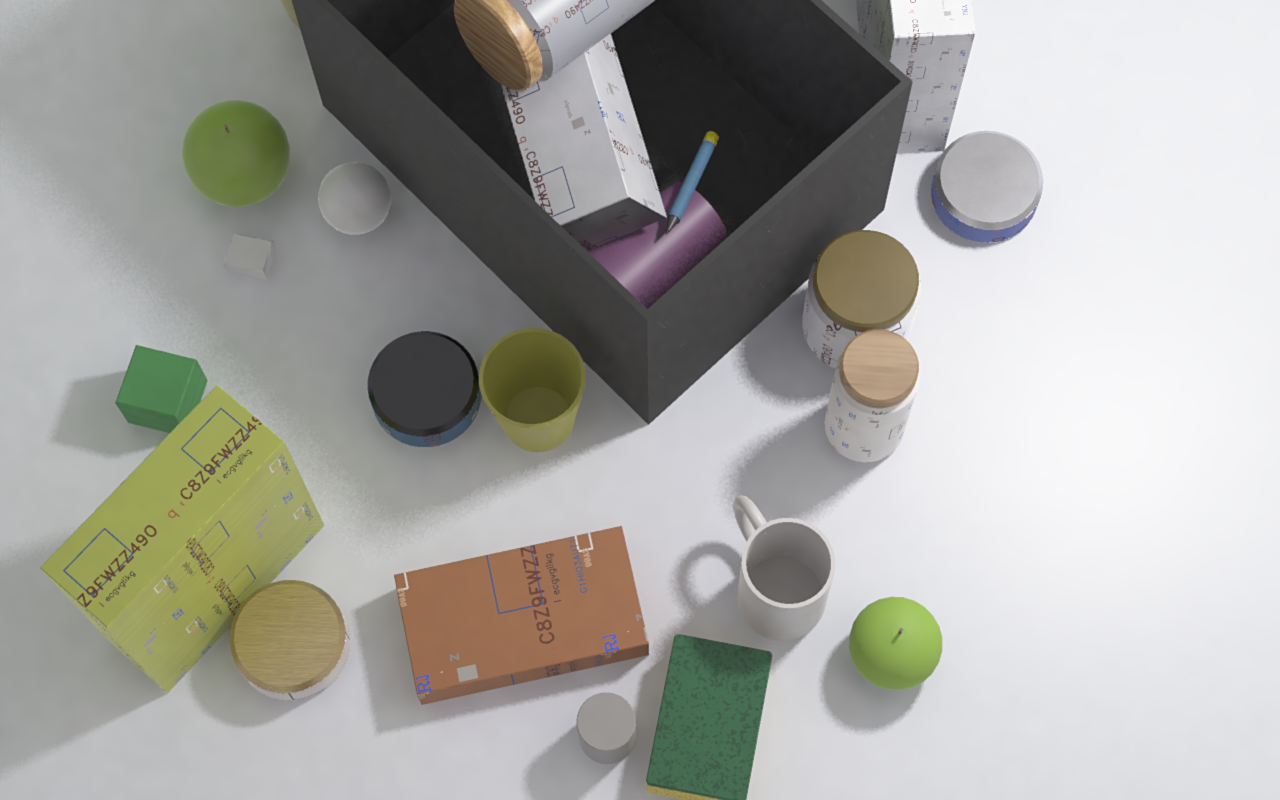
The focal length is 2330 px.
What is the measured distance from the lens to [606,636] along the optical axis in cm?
169.6

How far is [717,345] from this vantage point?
1.769m

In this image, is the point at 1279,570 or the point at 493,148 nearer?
the point at 1279,570

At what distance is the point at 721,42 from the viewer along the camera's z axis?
184.9 centimetres

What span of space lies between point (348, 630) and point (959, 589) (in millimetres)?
457

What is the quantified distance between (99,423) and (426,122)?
364 mm

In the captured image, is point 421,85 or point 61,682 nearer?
point 61,682

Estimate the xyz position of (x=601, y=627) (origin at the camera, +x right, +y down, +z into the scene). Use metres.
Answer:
(-0.028, 0.166, 1.699)

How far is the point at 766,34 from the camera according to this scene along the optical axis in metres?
1.768

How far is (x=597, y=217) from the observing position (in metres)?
1.689

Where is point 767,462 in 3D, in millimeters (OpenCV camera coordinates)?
(97, 48, 1778)

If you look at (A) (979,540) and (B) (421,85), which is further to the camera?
(B) (421,85)

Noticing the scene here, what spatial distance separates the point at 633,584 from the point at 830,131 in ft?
1.273

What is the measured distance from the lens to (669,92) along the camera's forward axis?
6.171 feet

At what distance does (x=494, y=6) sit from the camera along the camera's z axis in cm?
163.1

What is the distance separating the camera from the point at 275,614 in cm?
170.5

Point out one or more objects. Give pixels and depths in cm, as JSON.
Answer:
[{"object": "cup", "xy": [533, 387], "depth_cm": 179.6}]

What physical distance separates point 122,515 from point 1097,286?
77.2 centimetres
